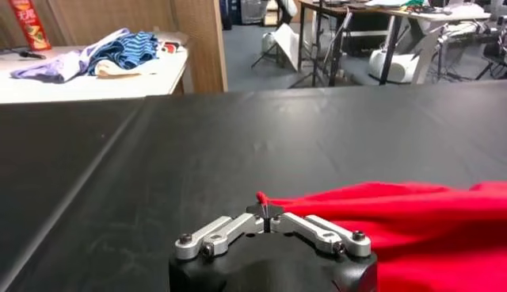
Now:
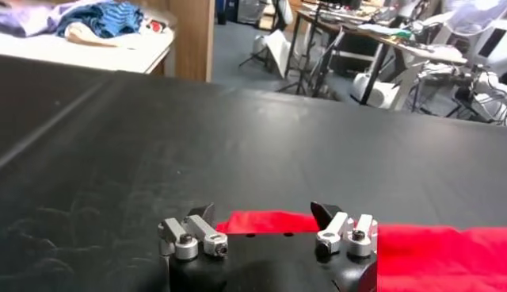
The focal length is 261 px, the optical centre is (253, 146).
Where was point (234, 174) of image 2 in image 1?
[267, 173]
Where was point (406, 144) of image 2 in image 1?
[431, 117]
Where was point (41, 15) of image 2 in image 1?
[73, 60]
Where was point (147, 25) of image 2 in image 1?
[163, 48]
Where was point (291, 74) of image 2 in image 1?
[304, 66]
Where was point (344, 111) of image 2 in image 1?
[363, 95]
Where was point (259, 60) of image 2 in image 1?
[270, 57]
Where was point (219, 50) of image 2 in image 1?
[230, 55]
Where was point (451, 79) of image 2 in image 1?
[476, 38]
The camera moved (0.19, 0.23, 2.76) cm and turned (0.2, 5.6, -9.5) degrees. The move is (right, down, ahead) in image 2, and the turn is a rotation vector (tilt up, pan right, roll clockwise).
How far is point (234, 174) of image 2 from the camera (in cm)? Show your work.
Same point in image 1: (267, 173)
Lens distortion: small
Corrected for the turn = (267, 173) rotated by (-0.2, -5.6, 9.5) degrees = (237, 174)
Shift in x = 237 − 234 = 3 px, too small to triangulate
Estimated depth ≈ 32.4 cm
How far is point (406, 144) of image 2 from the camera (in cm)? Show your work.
Same point in image 1: (431, 117)
Lens distortion: small
Corrected for the turn = (431, 117) rotated by (-0.2, -5.6, 9.5) degrees = (398, 146)
Shift in x = 398 − 406 = -8 px, too small to triangulate
Estimated depth ≈ 47.6 cm
